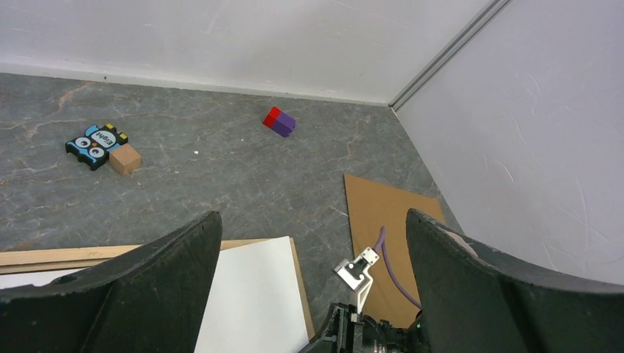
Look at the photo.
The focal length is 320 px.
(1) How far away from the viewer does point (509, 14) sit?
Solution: 0.751 meters.
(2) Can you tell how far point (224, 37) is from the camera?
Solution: 0.594 meters.
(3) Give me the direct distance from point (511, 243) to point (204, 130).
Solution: 0.764 meters.
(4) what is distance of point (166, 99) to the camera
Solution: 0.587 meters.
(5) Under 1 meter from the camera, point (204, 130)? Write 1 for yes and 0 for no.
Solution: 1
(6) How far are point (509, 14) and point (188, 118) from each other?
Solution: 0.774 meters.
